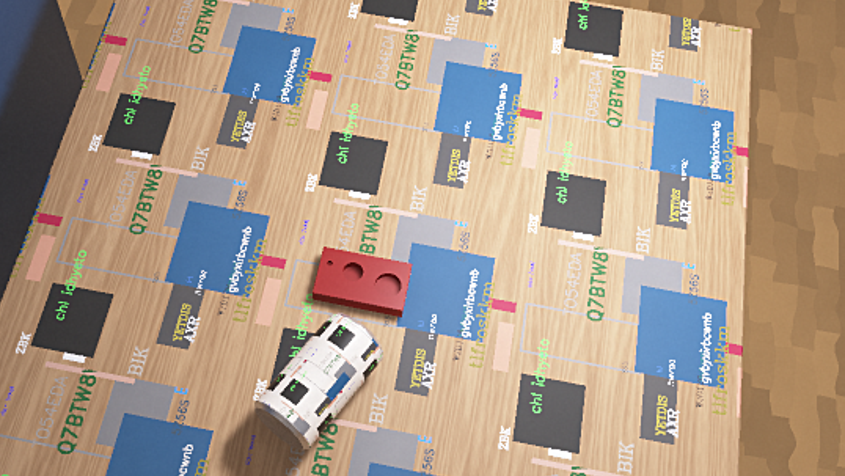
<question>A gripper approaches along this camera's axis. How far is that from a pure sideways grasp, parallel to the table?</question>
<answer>Approx. 61 deg.</answer>
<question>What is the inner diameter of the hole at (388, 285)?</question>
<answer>Approx. 2.7 cm.</answer>
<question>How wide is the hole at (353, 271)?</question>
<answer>Approx. 2.1 cm.</answer>
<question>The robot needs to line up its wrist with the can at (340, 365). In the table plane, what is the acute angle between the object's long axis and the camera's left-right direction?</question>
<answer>Approx. 54 deg.</answer>
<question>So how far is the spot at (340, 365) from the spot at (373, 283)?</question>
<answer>Approx. 12.2 cm.</answer>
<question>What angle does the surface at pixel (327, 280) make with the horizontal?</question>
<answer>Approx. 0 deg.</answer>
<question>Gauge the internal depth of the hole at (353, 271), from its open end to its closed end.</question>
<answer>Approx. 0.9 cm.</answer>
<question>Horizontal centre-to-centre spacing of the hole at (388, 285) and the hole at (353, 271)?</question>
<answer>Approx. 3.8 cm.</answer>
